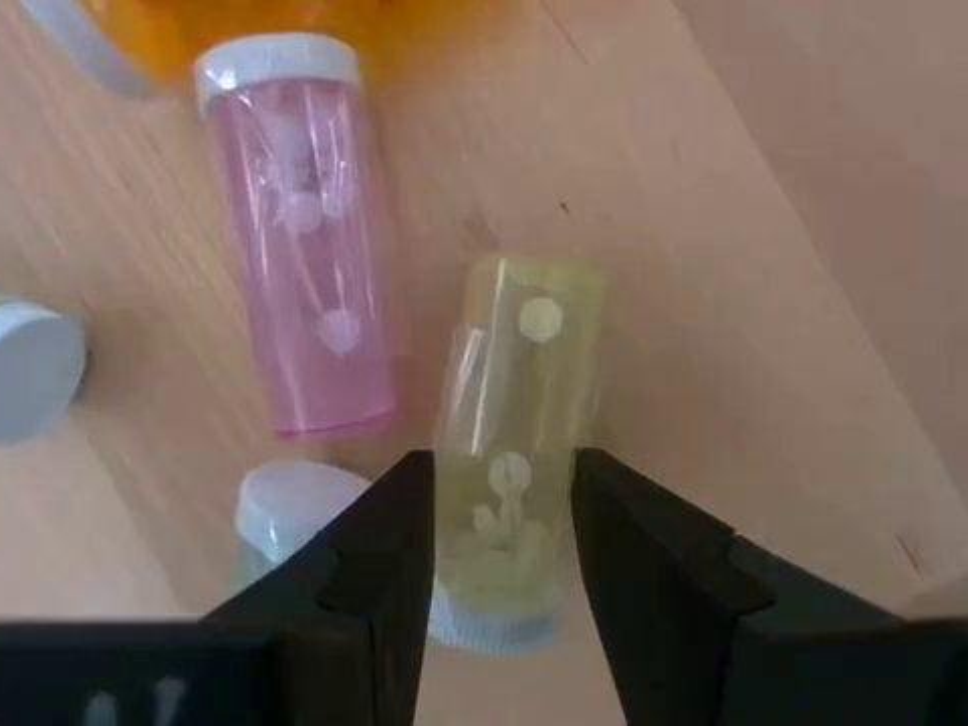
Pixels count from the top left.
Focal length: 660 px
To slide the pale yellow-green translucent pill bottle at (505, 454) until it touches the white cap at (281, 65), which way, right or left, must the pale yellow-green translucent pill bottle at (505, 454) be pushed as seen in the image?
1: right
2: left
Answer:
2: left
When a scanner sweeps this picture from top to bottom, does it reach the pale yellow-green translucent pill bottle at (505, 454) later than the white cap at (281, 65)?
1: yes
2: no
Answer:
1: yes
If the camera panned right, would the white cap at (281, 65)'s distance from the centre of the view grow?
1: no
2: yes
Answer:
2: yes
